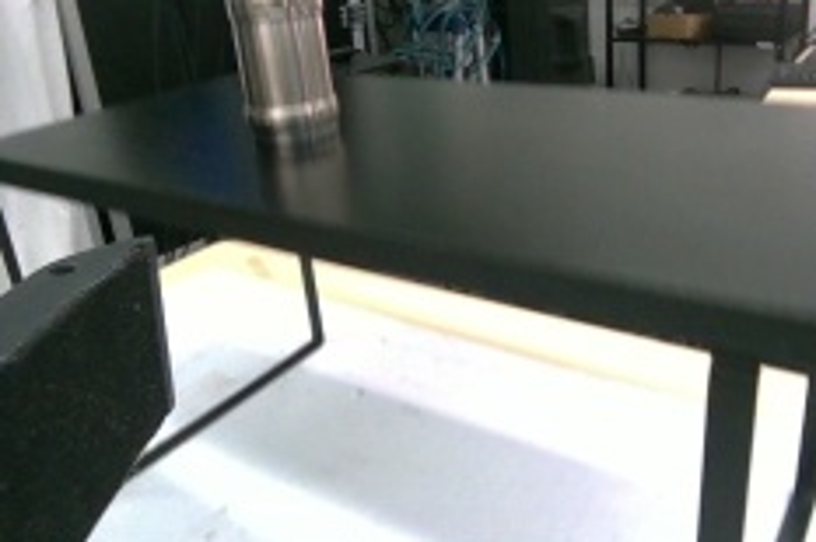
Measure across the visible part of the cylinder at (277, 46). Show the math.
Physical size: about 3.7 cm
Edges: (239, 54), (325, 38)
Size in pixels = sqrt((325 - 239)^2 + (54 - 38)^2) = 87 px
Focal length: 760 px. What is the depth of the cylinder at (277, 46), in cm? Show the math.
Distance from the camera = focal length * physical size / size in pixels = 760 * 3.7 / 87 = 32.3 cm
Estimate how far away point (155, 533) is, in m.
0.42
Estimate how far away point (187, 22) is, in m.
2.07
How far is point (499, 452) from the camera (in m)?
0.46
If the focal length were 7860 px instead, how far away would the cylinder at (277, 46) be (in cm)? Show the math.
Distance from the camera = focal length * physical size / size in pixels = 7860 * 3.7 / 87 = 334.3 cm
